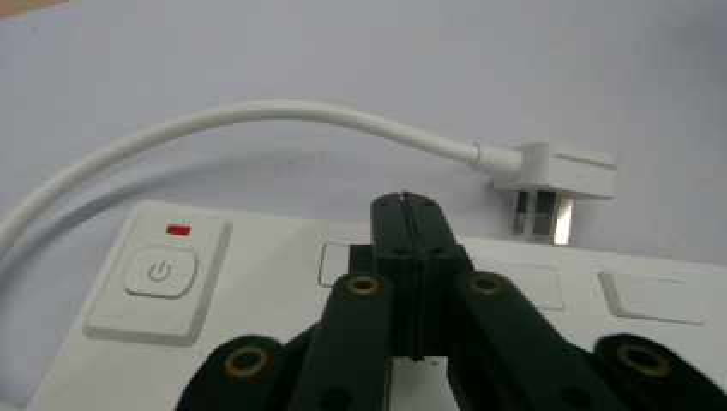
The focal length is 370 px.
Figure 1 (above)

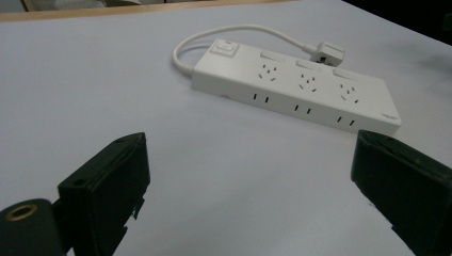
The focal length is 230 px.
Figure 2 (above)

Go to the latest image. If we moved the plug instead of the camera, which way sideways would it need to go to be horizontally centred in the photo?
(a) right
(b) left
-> (b) left
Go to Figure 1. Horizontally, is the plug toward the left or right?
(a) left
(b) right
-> (b) right
